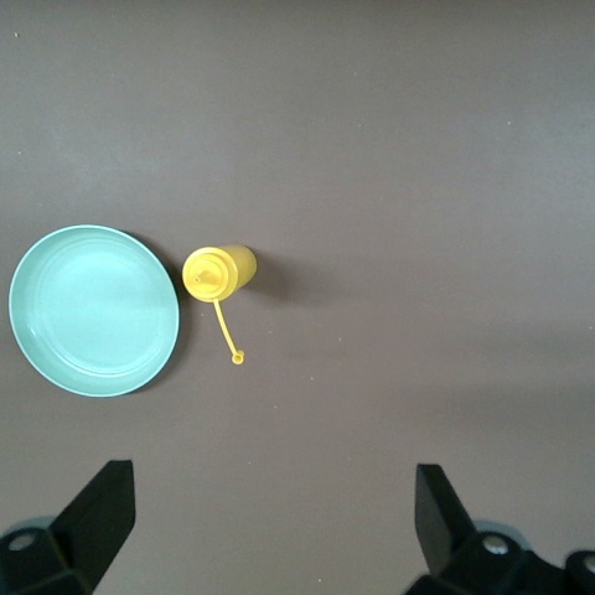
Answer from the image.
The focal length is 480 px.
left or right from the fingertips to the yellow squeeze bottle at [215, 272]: Left.
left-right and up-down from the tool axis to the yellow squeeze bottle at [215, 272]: 66 mm to the left, 55 mm up.
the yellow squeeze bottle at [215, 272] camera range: 400 mm.
